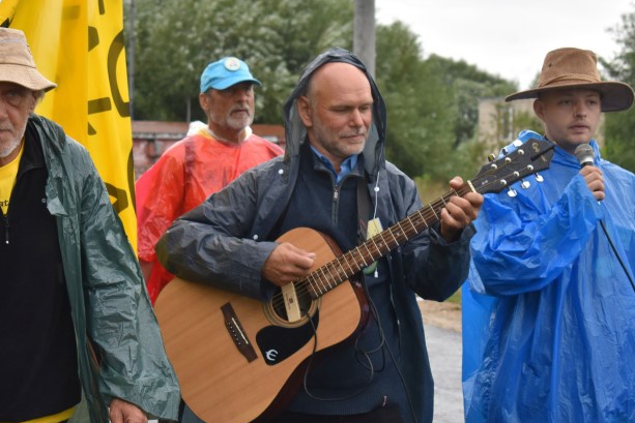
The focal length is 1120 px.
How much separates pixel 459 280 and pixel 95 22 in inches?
72.0

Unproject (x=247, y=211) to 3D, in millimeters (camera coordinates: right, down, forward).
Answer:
(-251, 0, 3996)

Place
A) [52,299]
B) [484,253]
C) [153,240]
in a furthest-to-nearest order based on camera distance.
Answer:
1. [153,240]
2. [484,253]
3. [52,299]

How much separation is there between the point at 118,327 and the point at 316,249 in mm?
756

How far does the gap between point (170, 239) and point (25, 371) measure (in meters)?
0.95

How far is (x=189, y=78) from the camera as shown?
49102 mm

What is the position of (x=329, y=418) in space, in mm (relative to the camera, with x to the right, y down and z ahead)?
(41, 682, 3704)

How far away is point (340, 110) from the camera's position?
3822mm

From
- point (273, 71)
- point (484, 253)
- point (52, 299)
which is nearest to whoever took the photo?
point (52, 299)

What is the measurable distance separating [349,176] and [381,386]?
0.71 meters

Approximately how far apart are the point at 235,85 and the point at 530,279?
2594 millimetres

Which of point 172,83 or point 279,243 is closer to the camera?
point 279,243

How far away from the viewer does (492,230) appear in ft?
14.5

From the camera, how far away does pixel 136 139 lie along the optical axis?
23.0m

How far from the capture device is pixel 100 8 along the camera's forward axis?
14.7ft

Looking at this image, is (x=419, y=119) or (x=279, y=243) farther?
(x=419, y=119)

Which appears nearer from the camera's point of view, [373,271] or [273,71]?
[373,271]

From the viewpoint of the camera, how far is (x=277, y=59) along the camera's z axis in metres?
47.0

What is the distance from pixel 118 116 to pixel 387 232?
1.34 meters

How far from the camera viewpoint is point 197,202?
612 centimetres

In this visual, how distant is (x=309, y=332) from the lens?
3784 millimetres

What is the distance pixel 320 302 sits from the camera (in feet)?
12.5

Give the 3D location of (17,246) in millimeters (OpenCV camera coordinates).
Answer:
(-879, 103, 3272)
